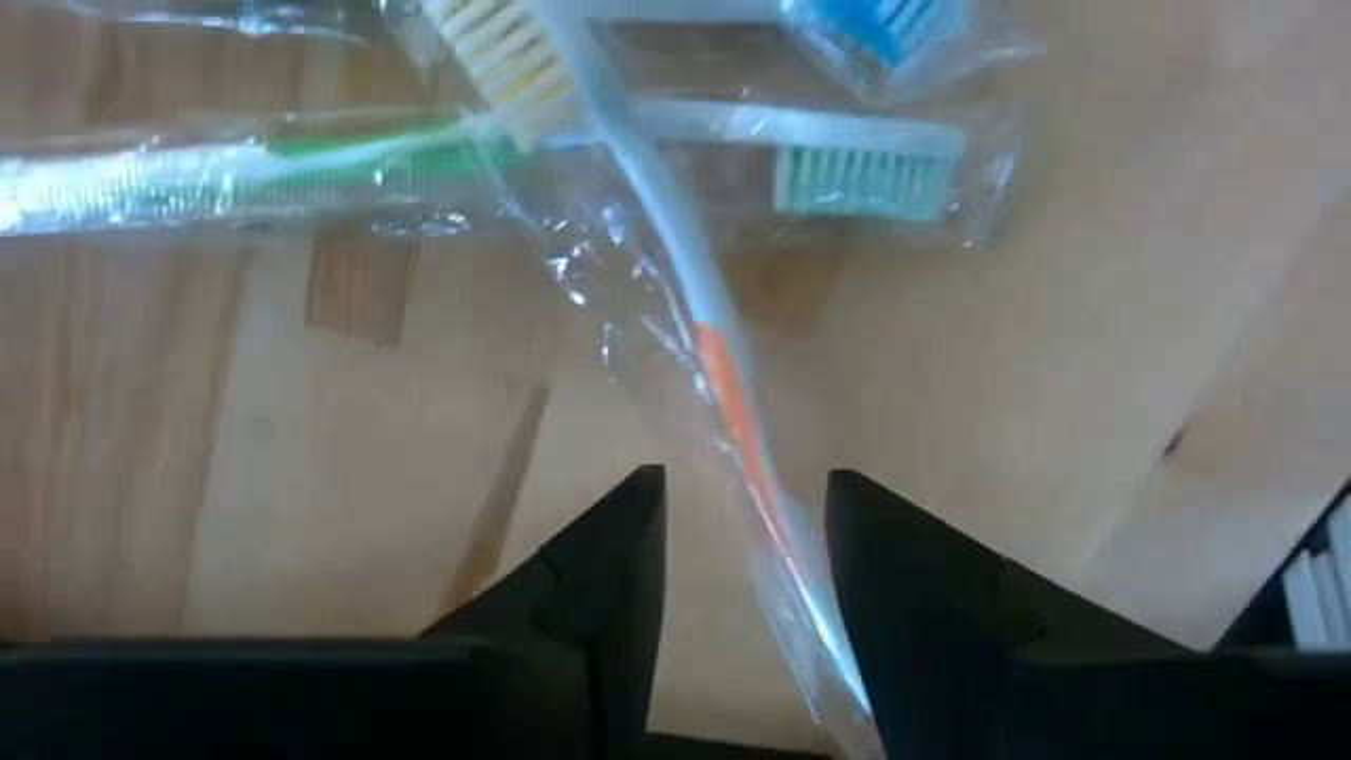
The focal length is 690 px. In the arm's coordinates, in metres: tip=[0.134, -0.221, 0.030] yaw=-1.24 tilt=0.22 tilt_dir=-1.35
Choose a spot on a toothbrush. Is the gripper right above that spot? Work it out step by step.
Toothbrush: pixel (522, 43)
Where the gripper would land: (703, 435)
Error right in the picture ~ -0.029 m
Error up in the picture ~ 0.068 m
Picture right, in the arm's axes = (cos(yaw), sin(yaw)) = (cos(-1.24), sin(-1.24)) = (0.325, -0.946)
Picture up, in the arm's axes = (-sin(yaw), cos(yaw)) = (0.946, 0.325)
Move = error right * picture right + error up * picture up = -0.029 * (0.325, -0.946) + 0.068 * (0.946, 0.325) = (0.055, 0.050) m
New position = tip + move = (0.134, -0.221) + (0.055, 0.050) = (0.189, -0.171) m
Length of the move = sqrt(0.055**2 + 0.050**2) = 0.074 m
Lined up (within 0.02 m)? 0.074 >= 0.02, so no
